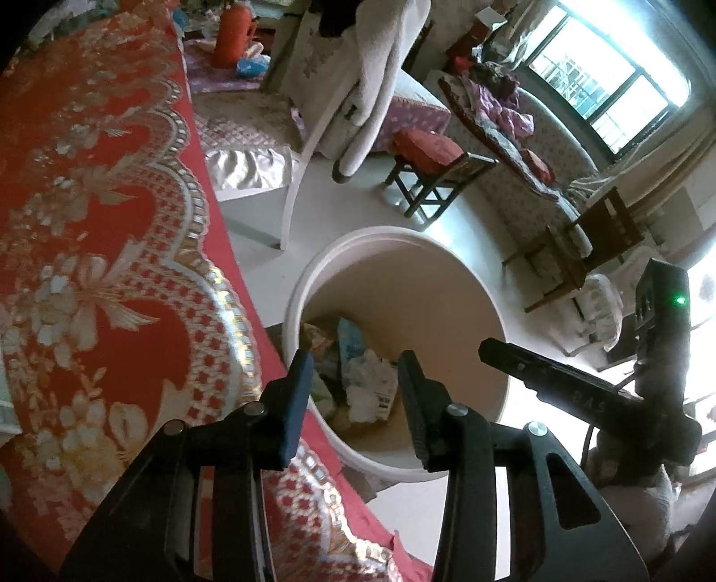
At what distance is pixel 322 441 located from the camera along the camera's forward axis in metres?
0.167

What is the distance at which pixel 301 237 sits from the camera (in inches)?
43.33

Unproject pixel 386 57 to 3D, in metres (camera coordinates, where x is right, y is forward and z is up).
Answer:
(0.062, 0.385, 0.451)

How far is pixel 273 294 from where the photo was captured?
95.8cm

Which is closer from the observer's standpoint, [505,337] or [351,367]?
[505,337]

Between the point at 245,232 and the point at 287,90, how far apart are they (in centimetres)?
56.4

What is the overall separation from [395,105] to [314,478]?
1541mm

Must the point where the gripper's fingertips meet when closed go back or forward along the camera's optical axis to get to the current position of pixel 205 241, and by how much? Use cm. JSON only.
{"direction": "forward", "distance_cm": 3.7}

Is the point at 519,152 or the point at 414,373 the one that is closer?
the point at 414,373

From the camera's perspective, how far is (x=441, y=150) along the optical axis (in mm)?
1161

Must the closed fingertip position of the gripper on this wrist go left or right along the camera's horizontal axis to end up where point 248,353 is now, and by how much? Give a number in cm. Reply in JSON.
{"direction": "left", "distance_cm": 6.3}

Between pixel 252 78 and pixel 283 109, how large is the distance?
1.086ft

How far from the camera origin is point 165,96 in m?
0.206

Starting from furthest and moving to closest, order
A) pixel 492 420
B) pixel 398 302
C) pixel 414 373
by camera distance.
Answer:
pixel 398 302
pixel 492 420
pixel 414 373

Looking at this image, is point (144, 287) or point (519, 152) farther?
point (519, 152)

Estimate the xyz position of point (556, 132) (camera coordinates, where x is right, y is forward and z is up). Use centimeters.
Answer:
(183.9, 168.4, 146.3)

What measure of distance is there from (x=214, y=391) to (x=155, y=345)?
4.5cm

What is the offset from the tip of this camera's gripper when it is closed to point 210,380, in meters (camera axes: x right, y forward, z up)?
(-0.080, 0.002, -0.014)

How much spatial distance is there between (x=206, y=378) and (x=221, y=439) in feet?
0.270

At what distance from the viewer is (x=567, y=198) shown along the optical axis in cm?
166.4

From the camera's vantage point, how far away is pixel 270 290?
3.155 ft

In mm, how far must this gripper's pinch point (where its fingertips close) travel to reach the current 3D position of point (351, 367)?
305

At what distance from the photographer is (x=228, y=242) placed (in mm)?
196

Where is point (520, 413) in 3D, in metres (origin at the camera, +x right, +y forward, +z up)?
(0.880, 1.169, -0.640)

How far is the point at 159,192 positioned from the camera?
0.533 feet

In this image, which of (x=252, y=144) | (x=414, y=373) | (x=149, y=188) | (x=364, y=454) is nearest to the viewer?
(x=414, y=373)

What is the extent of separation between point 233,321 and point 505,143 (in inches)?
91.06
